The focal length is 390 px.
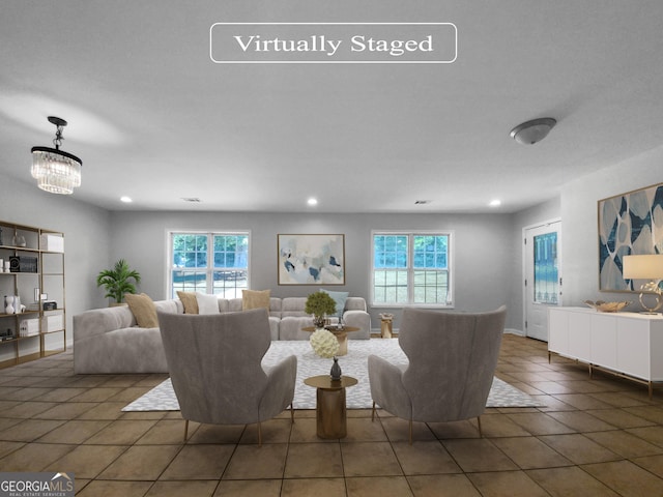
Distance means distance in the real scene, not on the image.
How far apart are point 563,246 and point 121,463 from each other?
606 cm

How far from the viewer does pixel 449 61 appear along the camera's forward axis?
238 centimetres

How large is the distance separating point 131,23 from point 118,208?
638 cm

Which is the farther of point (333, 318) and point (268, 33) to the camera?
point (333, 318)

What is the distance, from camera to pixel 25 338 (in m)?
5.25

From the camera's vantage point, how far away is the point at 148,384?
4090mm

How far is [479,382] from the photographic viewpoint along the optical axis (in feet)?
8.40

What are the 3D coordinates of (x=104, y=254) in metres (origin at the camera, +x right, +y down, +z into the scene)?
(-4.45, 0.11, 7.58)

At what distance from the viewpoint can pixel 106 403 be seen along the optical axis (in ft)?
11.4

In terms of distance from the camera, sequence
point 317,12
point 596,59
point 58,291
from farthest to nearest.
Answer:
1. point 58,291
2. point 596,59
3. point 317,12

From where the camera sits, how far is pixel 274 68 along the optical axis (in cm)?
247

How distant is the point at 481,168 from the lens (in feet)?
15.5

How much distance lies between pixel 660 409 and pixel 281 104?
4109 millimetres

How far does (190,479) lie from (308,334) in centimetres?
474

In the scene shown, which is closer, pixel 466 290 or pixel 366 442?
pixel 366 442

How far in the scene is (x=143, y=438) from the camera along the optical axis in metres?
2.72

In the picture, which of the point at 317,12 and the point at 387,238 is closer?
the point at 317,12

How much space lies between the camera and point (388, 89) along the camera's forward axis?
275 cm

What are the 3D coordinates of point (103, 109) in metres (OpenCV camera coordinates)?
(-1.78, -1.09, 3.03)

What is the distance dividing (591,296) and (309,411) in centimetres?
400

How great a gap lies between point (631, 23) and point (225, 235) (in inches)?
284

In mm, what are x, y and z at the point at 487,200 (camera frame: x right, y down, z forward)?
(2697, -833, 6703)

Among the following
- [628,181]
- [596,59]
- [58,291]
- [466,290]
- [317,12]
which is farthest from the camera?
[466,290]
